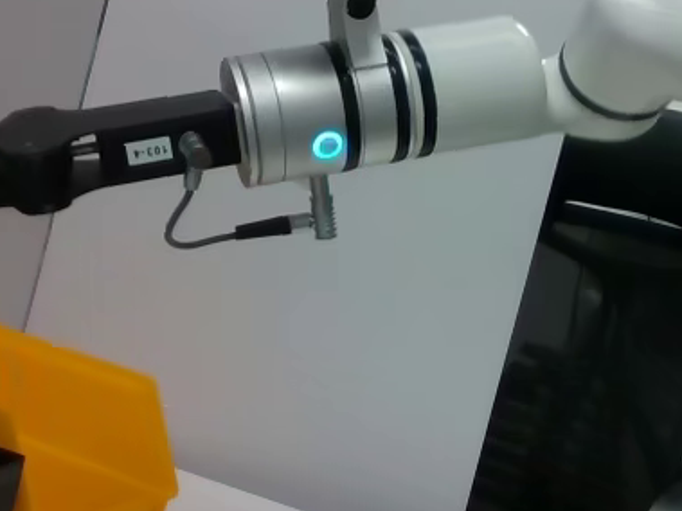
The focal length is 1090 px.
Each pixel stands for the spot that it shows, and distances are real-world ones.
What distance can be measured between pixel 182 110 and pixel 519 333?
4.744 ft

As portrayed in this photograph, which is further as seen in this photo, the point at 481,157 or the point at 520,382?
the point at 520,382

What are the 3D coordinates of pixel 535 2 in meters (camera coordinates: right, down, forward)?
(0.155, -0.202, 0.861)

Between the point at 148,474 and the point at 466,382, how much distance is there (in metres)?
0.315

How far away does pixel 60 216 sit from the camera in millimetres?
925

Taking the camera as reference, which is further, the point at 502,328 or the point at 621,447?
the point at 621,447

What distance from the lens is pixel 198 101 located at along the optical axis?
1.786 ft

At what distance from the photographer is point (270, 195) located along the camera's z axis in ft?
2.970

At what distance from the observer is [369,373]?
0.906m

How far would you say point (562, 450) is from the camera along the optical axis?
71.46 inches

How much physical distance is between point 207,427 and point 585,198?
1144 mm

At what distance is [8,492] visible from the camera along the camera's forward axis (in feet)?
1.676

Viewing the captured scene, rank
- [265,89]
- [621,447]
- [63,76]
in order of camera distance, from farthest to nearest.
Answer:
1. [621,447]
2. [63,76]
3. [265,89]

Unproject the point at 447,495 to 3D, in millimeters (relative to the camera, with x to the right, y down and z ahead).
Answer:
(87, 197, 905)

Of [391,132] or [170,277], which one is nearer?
[391,132]

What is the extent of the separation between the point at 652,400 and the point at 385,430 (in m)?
0.986

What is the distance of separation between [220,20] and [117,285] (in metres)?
0.236

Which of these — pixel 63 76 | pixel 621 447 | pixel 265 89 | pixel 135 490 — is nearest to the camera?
pixel 265 89

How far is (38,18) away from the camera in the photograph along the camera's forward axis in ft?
2.694

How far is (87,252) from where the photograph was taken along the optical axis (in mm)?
927

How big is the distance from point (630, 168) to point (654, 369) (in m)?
0.344

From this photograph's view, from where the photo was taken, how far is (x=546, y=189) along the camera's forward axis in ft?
2.867

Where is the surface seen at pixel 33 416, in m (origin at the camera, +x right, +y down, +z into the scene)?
(-0.189, 0.099, 0.692)
